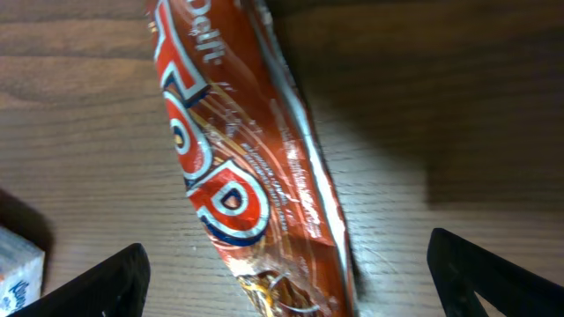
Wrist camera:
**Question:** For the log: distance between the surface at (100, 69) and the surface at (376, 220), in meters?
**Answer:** 0.133

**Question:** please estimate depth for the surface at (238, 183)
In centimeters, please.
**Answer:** 10.1

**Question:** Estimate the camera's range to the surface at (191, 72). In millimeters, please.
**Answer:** 91

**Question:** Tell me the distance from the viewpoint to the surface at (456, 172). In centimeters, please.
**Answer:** 10.4

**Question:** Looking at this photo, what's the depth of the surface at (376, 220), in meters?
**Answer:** 0.116

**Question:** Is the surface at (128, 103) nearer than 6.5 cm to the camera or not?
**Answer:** No

